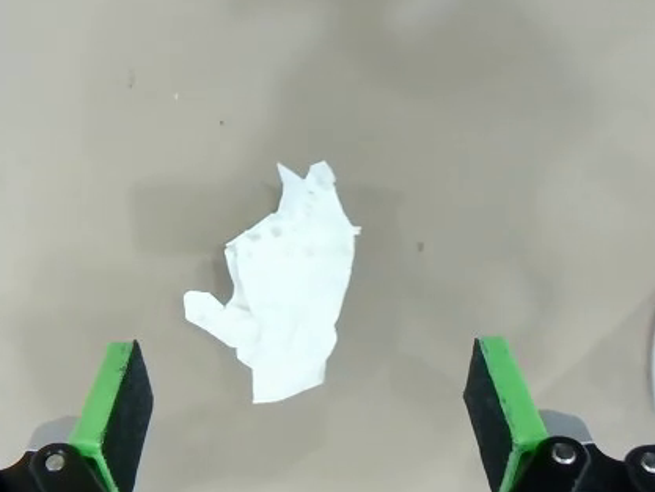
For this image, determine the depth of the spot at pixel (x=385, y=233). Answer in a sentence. The estimated depth of the spot at pixel (x=385, y=233) from the camera is 21.6 centimetres.
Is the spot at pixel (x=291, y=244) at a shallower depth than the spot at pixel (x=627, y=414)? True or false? true
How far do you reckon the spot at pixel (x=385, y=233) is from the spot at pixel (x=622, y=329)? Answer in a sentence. The Euclidean distance from the spot at pixel (x=385, y=233) to the spot at pixel (x=622, y=329) measures 11.9 centimetres.
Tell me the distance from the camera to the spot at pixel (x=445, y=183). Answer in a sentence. The spot at pixel (x=445, y=183) is at a depth of 20.8 centimetres.
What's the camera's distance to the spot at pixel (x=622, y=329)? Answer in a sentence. The range from the camera to the spot at pixel (x=622, y=329) is 23.2 centimetres.
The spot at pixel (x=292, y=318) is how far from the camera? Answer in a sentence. Measured from the camera, the spot at pixel (x=292, y=318) is 23.2 centimetres away.
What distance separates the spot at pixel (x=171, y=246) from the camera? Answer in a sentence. The spot at pixel (x=171, y=246) appears at a camera distance of 22.2 centimetres.
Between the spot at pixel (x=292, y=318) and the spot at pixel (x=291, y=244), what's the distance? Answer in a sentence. The distance from the spot at pixel (x=292, y=318) to the spot at pixel (x=291, y=244) is 3.3 centimetres.
